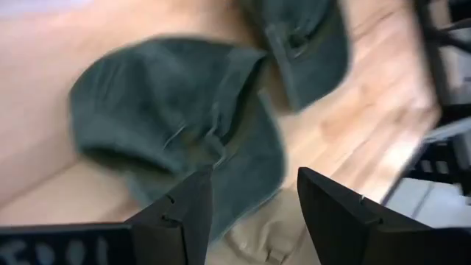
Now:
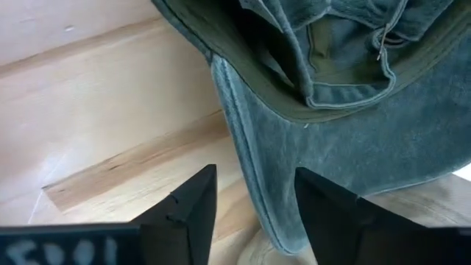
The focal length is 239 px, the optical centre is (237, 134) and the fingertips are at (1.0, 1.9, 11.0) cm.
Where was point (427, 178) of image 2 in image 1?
[271, 194]
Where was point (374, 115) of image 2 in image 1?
[224, 171]
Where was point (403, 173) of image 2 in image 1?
[257, 195]
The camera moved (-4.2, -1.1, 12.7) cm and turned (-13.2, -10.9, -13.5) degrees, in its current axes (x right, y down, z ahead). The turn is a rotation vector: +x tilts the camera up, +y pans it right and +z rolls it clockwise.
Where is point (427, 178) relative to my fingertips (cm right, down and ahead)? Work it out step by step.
In image 1: (271, 194)
Lens distortion: small
With the camera's turn undone = (271, 194) rotated by (13.2, 10.9, 13.5) degrees = (308, 151)
Disparity in x = 308 - 427 = -119 px
Pixels from centre = 308 - 237 = 71 px
Depth = (focal length * move right - pixels from centre * move ahead) / disparity = (239 * (-4.2) - 71 * 12.7) / (-119) = (-1003.8 - 901.7) / (-119) = -1905.5 / (-119) = 16.0 cm
Right of the camera: about 12.9 cm
Down from the camera: about 3.0 cm
From the fingertips = (right, down, depth) - fingertips = (12.9, 3.0, 16.0) - (1.0, 1.9, 11.0) = (11.9, 1.1, 5.0) cm
Between the fingers? no
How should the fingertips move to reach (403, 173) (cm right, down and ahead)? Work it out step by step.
In image 1: (257, 195)
Lens distortion: small
With the camera's turn undone = (257, 195) rotated by (13.2, 10.9, 13.5) degrees = (294, 148)
Disparity in x = 294 - 403 = -109 px
Pixels from centre = 294 - 237 = 57 px
Depth = (focal length * move right - pixels from centre * move ahead) / disparity = (239 * (-4.2) - 57 * 12.7) / (-109) = (-1003.8 - 723.9) / (-109) = -1727.7 / (-109) = 15.9 cm
Right of the camera = (x - centre x) * depth / focal length = (403 - 237) * 15.9 / 239 = 11.0 cm
Down from the camera = (y - centre y) * depth / focal length = (173 - 134) * 15.9 / 239 = 2.6 cm
From the fingertips = (right, down, depth) - fingertips = (11.0, 2.6, 15.9) - (1.0, 1.9, 11.0) = (10.0, 0.7, 4.9) cm
Between the fingers? no
